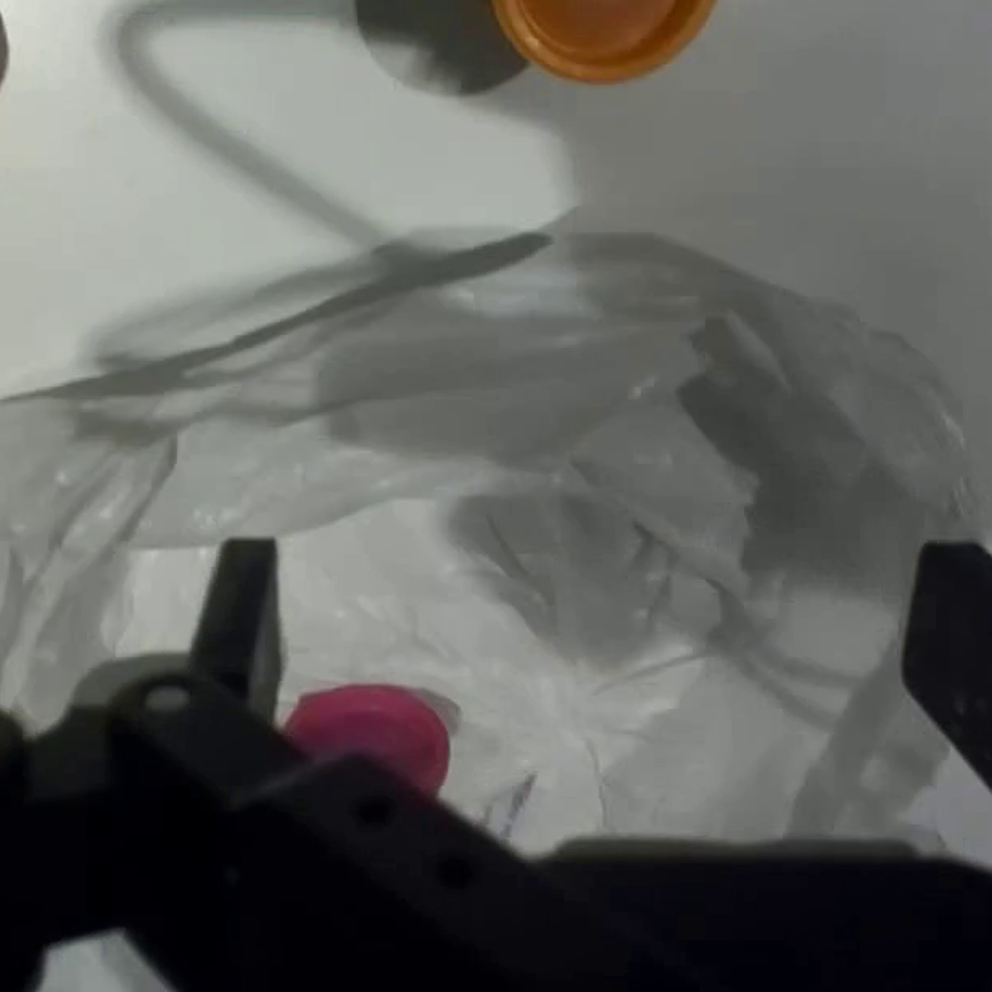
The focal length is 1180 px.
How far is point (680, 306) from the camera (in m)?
0.284
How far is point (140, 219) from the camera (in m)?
0.315
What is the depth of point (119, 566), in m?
0.344
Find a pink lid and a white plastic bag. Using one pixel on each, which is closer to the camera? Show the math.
Pink lid: pixel (351, 720), depth ≈ 37.1 cm
White plastic bag: pixel (588, 458), depth ≈ 33.7 cm
Compare the depths: 33.7 < 37.1
Answer: white plastic bag
